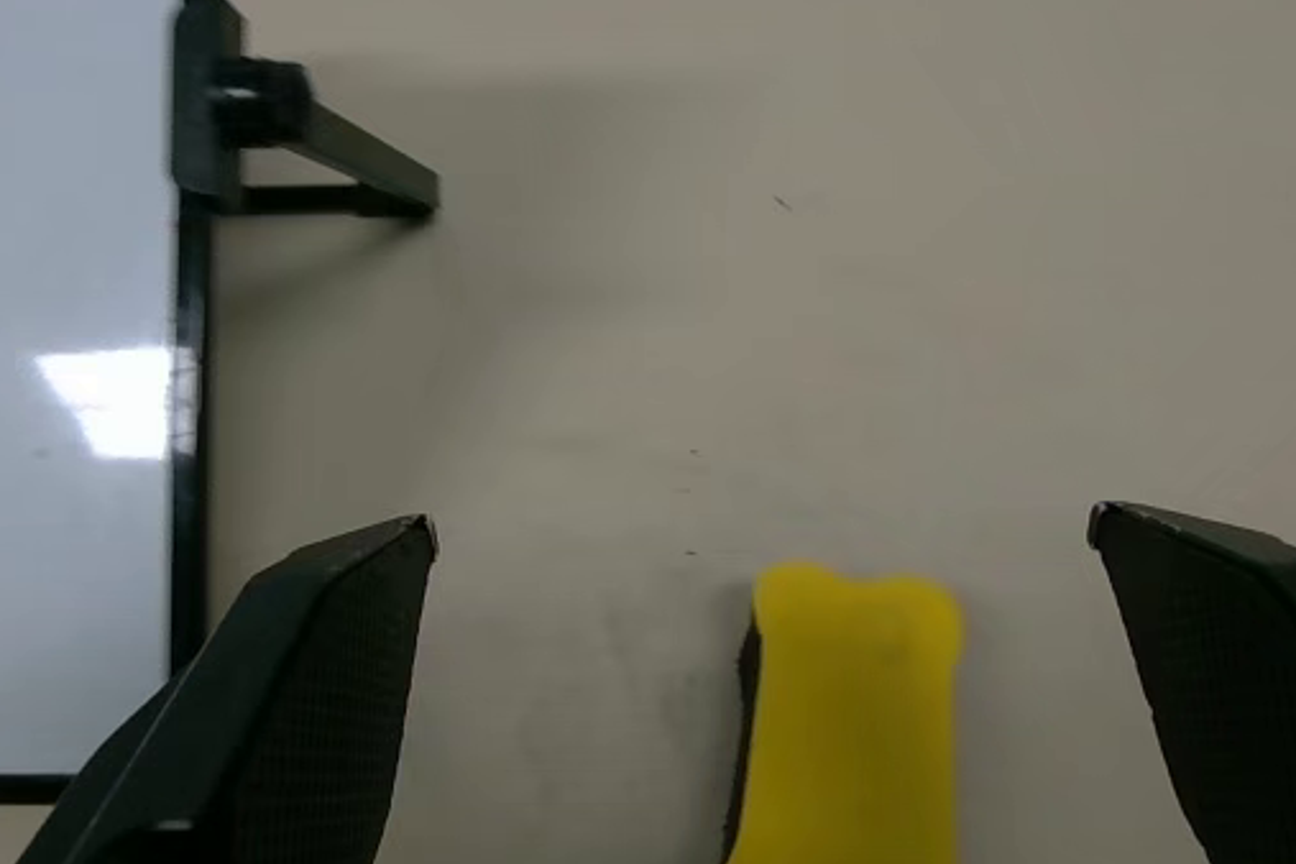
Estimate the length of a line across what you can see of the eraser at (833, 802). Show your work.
True size ≈ 3.5 cm
Opposite edges: (734, 790), (958, 817)
Size in pixels = √((958 − 734)² + (817 − 790)²) = 226 px
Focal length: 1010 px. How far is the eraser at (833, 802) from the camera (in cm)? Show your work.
Distance from the camera = focal length × true size ÷ size in pixels = 1010 × 3.5 ÷ 226 = 15.6 cm
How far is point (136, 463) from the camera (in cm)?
16.9
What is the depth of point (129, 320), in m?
0.170
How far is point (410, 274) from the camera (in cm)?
22.5
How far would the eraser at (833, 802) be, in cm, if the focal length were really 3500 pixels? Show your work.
Distance from the camera = focal length × true size ÷ size in pixels = 3500 × 3.5 ÷ 226 = 54.2 cm
